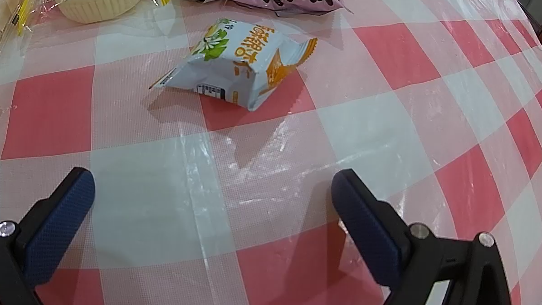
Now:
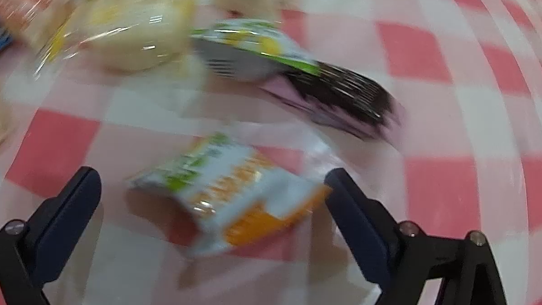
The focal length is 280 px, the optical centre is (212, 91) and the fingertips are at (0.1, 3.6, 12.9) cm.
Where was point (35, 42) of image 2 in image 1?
out of view
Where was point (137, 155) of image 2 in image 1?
[144, 76]
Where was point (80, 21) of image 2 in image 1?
out of view
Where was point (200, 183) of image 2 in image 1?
[233, 44]
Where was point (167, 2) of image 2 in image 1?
out of view
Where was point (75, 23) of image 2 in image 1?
out of view
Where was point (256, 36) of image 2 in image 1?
out of view
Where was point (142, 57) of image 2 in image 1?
[118, 3]
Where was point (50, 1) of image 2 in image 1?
out of view
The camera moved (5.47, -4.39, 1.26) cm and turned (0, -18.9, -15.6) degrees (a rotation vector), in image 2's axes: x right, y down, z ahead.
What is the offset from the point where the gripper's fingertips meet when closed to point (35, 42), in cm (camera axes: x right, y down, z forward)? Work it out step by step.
In image 1: out of view, so can't triangulate
Estimated depth: about 17.1 cm
Right of the camera: about -12.9 cm
Down from the camera: about -3.5 cm
Offset = (right, down, depth) - fingertips = (-12.9, -3.5, 17.1) - (0.1, 3.6, 12.9) = (-13.0, -7.1, 4.2) cm
If I closed now, would that point be between the fingertips? no
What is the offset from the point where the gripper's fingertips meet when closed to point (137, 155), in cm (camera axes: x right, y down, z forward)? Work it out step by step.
In image 1: (144, 76)
Lens distortion: small
Without the rotation = (144, 76) rotated by (0, 18.9, 15.6) degrees = (243, 71)
Shift in x = 243 - 137 = 106 px
Pixels from centre = 243 - 212 = 31 px
Depth = (focal length * move right - pixels from centre * move ahead) / shift = (280 * 5.47 - 31 * 1.26) / 106 = (1531.6 - 39.06) / 106 = 1492.54 / 106 = 14.1 cm
Right of the camera: about -4.0 cm
Down from the camera: about 3.4 cm
Offset = (right, down, depth) - fingertips = (-4.0, 3.4, 14.1) - (0.1, 3.6, 12.9) = (-4.1, -0.2, 1.2) cm
If I closed now, would that point be between the fingertips? maybe
